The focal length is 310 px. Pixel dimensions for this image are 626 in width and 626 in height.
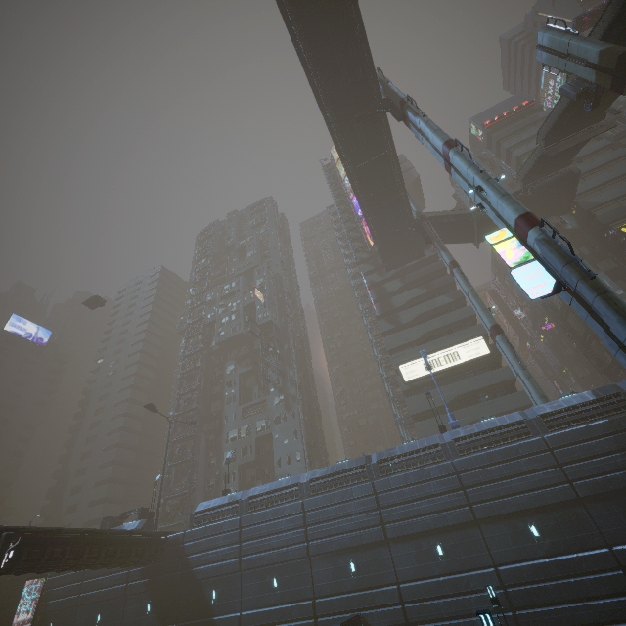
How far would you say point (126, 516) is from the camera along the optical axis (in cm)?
3625

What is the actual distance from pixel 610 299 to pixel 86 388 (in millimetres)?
90350

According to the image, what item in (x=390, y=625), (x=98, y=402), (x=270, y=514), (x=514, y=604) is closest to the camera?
(x=514, y=604)

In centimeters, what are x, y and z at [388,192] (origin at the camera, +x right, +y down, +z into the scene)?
(923, -1471, 3812)

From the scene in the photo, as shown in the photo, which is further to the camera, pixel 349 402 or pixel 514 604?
pixel 349 402

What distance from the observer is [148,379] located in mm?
71062

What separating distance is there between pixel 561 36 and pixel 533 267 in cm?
2064

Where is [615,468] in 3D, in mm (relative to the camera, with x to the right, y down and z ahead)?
(17863, 9148, 18469)

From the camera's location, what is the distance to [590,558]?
1702cm

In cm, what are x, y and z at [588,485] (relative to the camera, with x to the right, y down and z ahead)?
(1633, 1024, 1856)

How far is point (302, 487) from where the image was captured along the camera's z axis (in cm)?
2608

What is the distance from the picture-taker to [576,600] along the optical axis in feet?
54.2

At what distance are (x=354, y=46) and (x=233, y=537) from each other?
140ft

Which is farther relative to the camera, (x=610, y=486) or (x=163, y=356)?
(x=163, y=356)

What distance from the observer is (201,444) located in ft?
160

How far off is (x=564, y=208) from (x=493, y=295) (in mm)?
25675

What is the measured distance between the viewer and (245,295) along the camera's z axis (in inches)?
2409

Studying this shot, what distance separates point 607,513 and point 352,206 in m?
52.1

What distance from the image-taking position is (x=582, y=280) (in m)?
12.8

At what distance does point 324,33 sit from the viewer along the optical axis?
26.1 m

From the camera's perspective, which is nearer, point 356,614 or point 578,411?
point 356,614

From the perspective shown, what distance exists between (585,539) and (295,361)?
40.1m

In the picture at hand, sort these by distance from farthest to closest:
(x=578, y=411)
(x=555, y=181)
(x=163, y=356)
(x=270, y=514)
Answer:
1. (x=163, y=356)
2. (x=555, y=181)
3. (x=270, y=514)
4. (x=578, y=411)
